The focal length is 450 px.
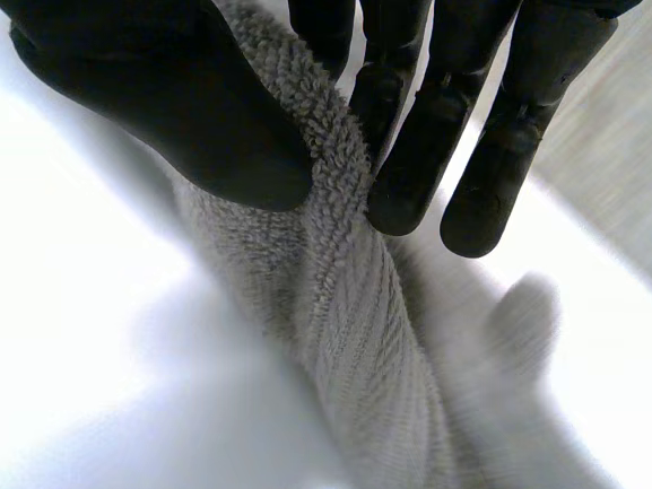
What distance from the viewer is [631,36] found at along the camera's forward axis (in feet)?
1.568

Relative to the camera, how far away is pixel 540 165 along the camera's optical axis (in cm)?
55.6

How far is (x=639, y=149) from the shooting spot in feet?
1.574

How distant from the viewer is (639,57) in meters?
0.474

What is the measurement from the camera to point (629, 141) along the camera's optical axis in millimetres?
485

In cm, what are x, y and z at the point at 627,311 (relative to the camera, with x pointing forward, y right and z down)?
(37.3, 25.7, 5.7)

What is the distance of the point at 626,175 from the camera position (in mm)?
490

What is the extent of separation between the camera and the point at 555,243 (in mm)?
398

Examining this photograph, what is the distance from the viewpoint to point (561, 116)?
1.754 feet

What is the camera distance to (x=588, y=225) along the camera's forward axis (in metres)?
0.507

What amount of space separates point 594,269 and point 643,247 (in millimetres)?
134

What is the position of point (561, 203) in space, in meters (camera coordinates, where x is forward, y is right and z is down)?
(0.517, 0.276, -0.048)

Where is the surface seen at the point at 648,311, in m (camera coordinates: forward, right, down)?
(0.393, 0.289, 0.060)
